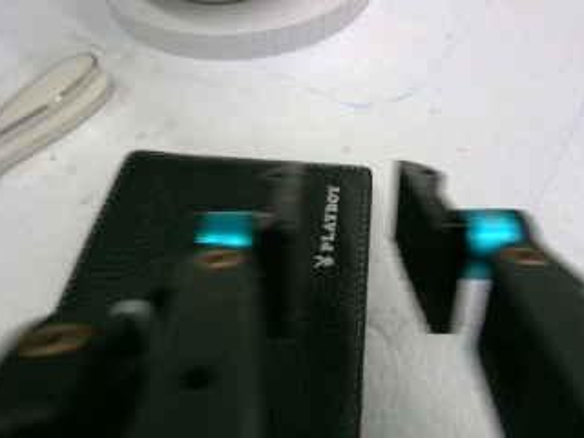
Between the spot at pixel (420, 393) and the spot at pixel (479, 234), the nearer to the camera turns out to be the spot at pixel (479, 234).
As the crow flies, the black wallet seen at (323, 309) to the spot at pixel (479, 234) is 2.3 inches.
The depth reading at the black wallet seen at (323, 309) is 4.8 inches.
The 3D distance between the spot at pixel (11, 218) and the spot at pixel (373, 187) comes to 5.8 inches.
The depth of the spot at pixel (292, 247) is 3.4 inches.
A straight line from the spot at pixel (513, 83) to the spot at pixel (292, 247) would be 6.7 inches long.
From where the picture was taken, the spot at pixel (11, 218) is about 6.5 inches away.
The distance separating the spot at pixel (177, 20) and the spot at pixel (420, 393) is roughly 8.2 inches.
